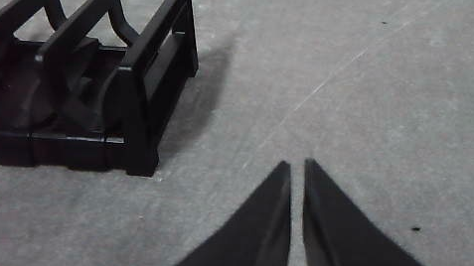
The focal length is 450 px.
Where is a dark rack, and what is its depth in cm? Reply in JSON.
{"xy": [68, 99], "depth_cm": 25.8}
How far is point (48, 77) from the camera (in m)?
0.242
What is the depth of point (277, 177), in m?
0.109
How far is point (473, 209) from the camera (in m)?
0.265
